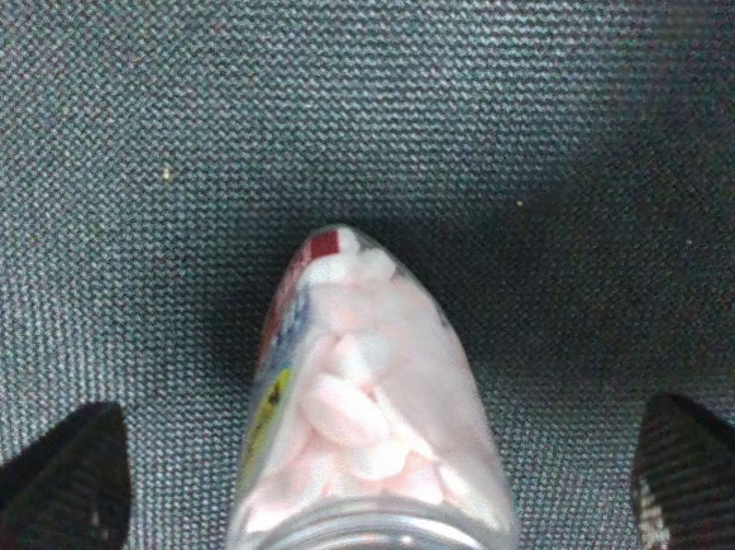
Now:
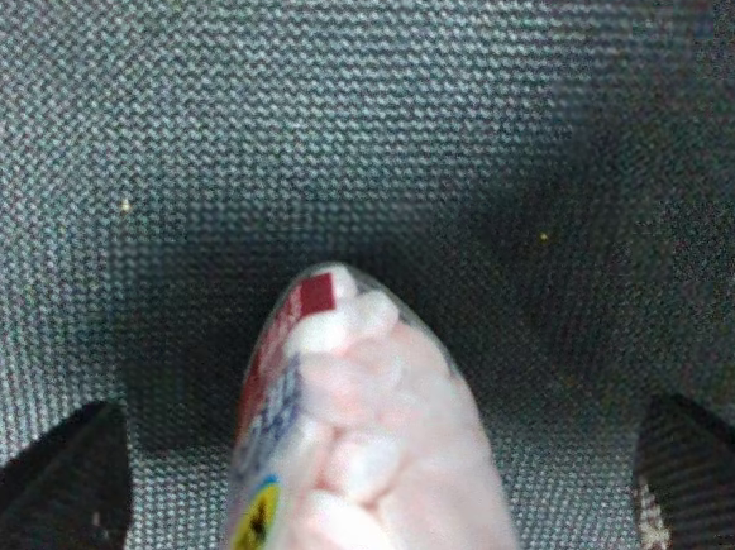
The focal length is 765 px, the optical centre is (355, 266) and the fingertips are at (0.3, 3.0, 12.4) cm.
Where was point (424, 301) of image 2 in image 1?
[419, 264]
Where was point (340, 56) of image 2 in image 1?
[344, 47]
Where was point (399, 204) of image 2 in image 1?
[395, 174]
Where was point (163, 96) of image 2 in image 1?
[199, 81]
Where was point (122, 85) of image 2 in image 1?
[166, 72]
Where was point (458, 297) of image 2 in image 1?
[448, 260]
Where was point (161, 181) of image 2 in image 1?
[195, 154]
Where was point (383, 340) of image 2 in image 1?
[380, 280]
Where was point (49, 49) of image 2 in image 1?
[109, 42]
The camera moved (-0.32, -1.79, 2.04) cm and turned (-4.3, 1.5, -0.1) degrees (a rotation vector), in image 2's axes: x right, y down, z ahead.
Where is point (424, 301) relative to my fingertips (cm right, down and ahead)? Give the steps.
Same point in image 1: (419, 264)
Lens distortion: small
With the camera's turn undone = (419, 264) rotated by (4.3, -1.5, 0.1) degrees = (399, 207)
Parallax in y = 207 − 301 = -94 px
Pixels from centre = 207 − 266 = -59 px
Depth = (focal length × move down − pixels from centre × move ahead) ÷ parallax = (765 × (-1.79) − (-59) × 2.04) ÷ (-94) = (-1369.35 − (-120.36)) ÷ (-94) = -1248.99 ÷ (-94) = 13.3 cm
Right of the camera = (x − centre x) × depth ÷ focal length = (424 − 355) × 13.3 ÷ 765 = 1.2 cm
Down from the camera = (y − centre y) × depth ÷ focal length = (301 − 266) × 13.3 ÷ 765 = 0.6 cm
Offset = (right, down, depth) − fingertips = (1.2, 0.6, 13.3) − (0.3, 3.0, 12.4) = (0.9, -2.4, 0.9) cm
Would closing now pinch that exact spot? no
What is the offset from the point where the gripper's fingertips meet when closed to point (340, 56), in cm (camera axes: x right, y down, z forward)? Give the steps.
Same point in image 1: (344, 47)
Lens distortion: small
With the camera's turn undone = (344, 47) rotated by (4.3, -1.5, 0.1) degrees = (324, -17)
Parallax in y = -17 − 56 = -73 px
Pixels from centre = -17 − 266 = -283 px
Depth = (focal length × move down − pixels from centre × move ahead) ÷ parallax = (765 × (-1.79) − (-283) × 2.04) ÷ (-73) = (-1369.35 − (-577.32)) ÷ (-73) = -792.03 ÷ (-73) = 10.8 cm
Right of the camera = (x − centre x) × depth ÷ focal length = (340 − 355) × 10.8 ÷ 765 = -0.2 cm
Down from the camera = (y − centre y) × depth ÷ focal length = (56 − 266) × 10.8 ÷ 765 = -3.0 cm
Offset = (right, down, depth) − fingertips = (-0.2, -3.0, 10.8) − (0.3, 3.0, 12.4) = (-0.5, -6.0, -1.6) cm
Would closing now pinch that exact spot? no
